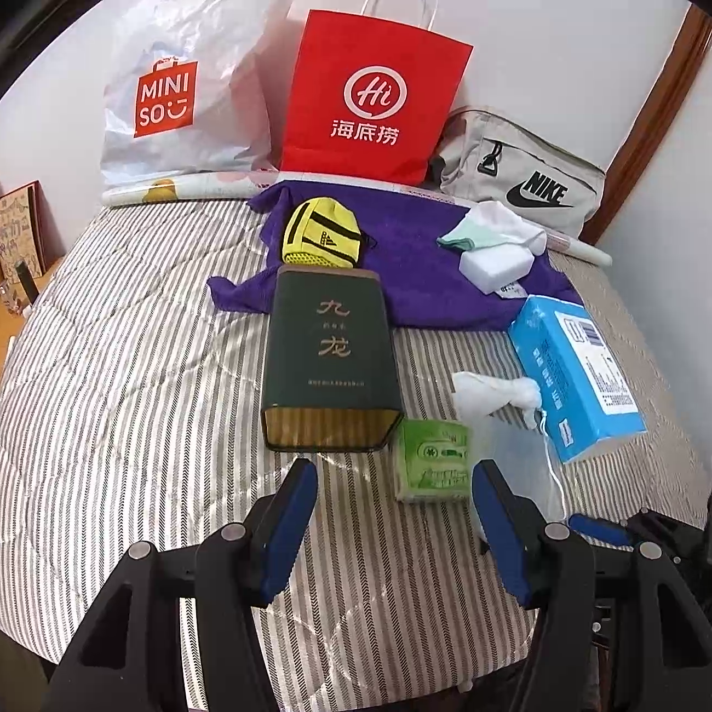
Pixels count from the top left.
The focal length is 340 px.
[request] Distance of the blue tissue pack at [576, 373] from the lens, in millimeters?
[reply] 258
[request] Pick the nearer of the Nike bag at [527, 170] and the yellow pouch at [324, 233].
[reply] yellow pouch
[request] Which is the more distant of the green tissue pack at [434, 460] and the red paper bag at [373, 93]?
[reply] red paper bag
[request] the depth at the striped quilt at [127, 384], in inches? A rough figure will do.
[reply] 8
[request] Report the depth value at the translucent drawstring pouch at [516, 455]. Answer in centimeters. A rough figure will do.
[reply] 26
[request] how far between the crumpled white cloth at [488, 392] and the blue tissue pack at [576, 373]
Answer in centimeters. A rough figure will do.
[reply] 8
